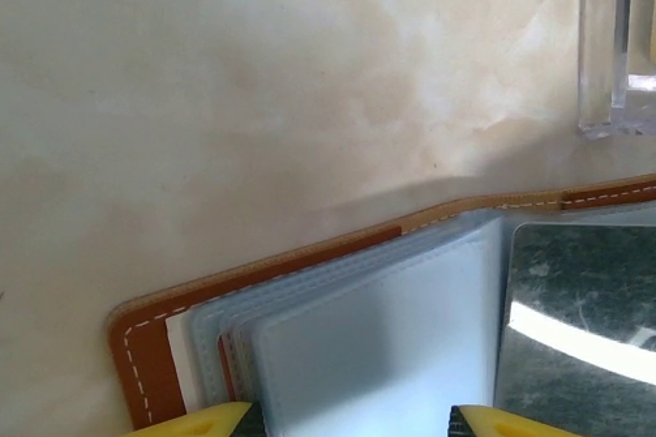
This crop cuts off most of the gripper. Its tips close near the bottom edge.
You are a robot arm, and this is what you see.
What lateral correction lines the TCP up with the glossy black plastic card located at (607, 346)? Use millimetres. Digits only. Positive means right. +57
How far apart are the fingertips and the brown leather booklet wallet located at (138, 355)? Use millimetres. Digits only. 40
How far is the glossy black plastic card located at (607, 346) from me, looking through this camera? Use millimetres. Digits only. 115
